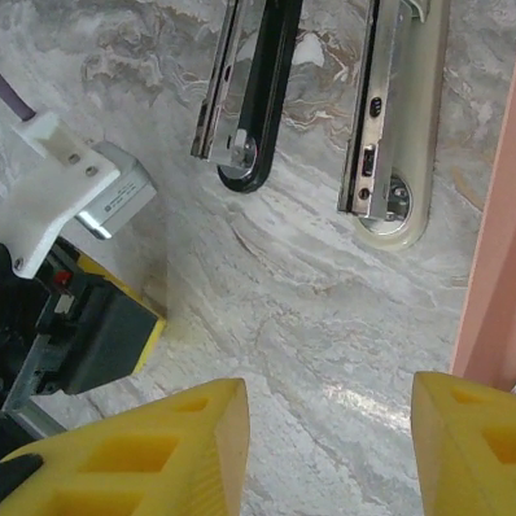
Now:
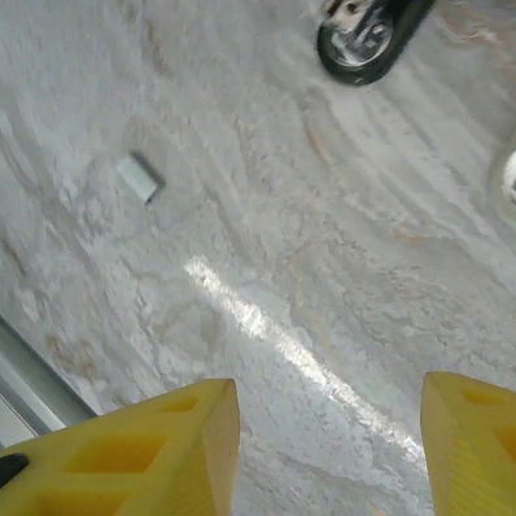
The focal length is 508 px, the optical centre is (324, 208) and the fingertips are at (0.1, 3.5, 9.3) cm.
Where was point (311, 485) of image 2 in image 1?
out of view
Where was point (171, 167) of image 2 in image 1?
[168, 301]
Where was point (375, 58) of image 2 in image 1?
[254, 166]
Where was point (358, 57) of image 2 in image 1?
[244, 170]
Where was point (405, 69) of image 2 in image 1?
[279, 163]
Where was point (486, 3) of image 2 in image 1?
[313, 93]
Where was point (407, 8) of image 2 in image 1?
[264, 121]
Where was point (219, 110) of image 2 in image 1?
[183, 246]
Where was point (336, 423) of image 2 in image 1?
[326, 469]
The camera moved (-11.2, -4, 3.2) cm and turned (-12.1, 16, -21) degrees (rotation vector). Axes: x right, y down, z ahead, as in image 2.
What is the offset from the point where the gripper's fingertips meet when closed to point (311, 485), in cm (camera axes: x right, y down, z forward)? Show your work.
Match in image 1: out of view, so can't triangulate
Depth by eye ≈ 22.7 cm
Right of the camera = (x - centre x) * depth / focal length = (311 - 324) * 22.7 / 508 = -0.6 cm
Down from the camera = (y - centre y) * depth / focal length = (485 - 208) * 22.7 / 508 = 12.4 cm
Offset = (right, down, depth) - fingertips = (-0.6, 12.4, 22.7) - (0.1, 3.5, 9.3) = (-0.7, 8.9, 13.4) cm
Is that point where the fingertips would close? no
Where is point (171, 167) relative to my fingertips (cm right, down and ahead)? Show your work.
Match in image 1: (168, 301)
Lens distortion: small
With the camera's turn undone = (168, 301) rotated by (12.1, -16, 21) degrees = (-10, 101)
Disparity in x = -10 - 171 = -181 px
Pixels from centre = -10 - 324 = -334 px
Depth = (focal length * move right - pixels from centre * move ahead) / disparity = (508 * (-11.2) - (-334) * 3.2) / (-181) = (-5689.6 - (-1068.8)) / (-181) = -4620.8 / (-181) = 25.5 cm
Right of the camera = (x - centre x) * depth / focal length = (171 - 324) * 25.5 / 508 = -7.7 cm
Down from the camera = (y - centre y) * depth / focal length = (167 - 208) * 25.5 / 508 = -2.1 cm
Offset = (right, down, depth) - fingertips = (-7.7, -2.1, 25.5) - (0.1, 3.5, 9.3) = (-7.8, -5.6, 16.2) cm
Is that point where the fingertips would close? no
